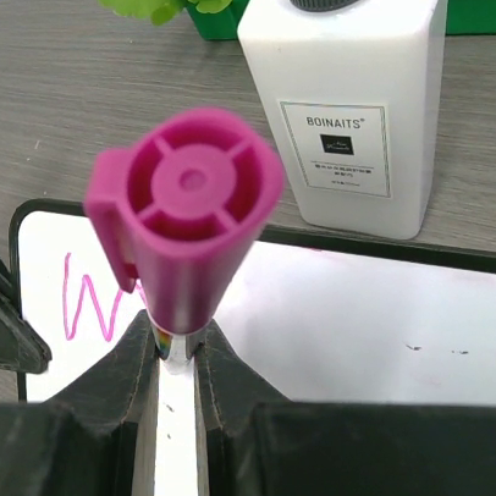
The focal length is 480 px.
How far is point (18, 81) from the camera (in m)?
0.537
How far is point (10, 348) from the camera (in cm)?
23.1
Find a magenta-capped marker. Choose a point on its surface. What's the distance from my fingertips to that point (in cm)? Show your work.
Where the fingertips would meet: at (177, 327), depth ≈ 14.9 cm
Magenta-capped marker: at (177, 203), depth ≈ 5.3 cm
Forward = object depth − fingertip depth = 5.3 − 14.9 = -9.6 cm
Right of the fingertips ≈ 0.2 cm
Down from the fingertips ≈ -2.5 cm
Straight-line distance = √(forward² + right² + down²) = √((-9.6)² + 0.2² + (-2.5)²) = 9.9 cm
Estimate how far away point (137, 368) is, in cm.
9.7
